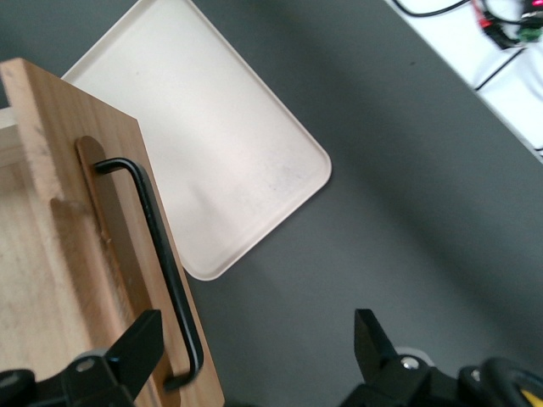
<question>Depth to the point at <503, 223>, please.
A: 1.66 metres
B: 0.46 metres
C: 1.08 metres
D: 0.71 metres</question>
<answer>B</answer>
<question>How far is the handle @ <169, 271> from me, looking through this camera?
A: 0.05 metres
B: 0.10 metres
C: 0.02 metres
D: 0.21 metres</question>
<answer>D</answer>
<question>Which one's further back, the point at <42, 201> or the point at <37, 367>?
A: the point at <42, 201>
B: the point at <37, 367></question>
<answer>B</answer>
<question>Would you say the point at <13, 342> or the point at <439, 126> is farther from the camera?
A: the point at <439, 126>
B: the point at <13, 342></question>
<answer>A</answer>
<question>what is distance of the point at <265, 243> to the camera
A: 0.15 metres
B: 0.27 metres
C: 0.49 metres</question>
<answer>C</answer>
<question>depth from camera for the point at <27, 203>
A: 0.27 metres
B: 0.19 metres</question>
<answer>A</answer>
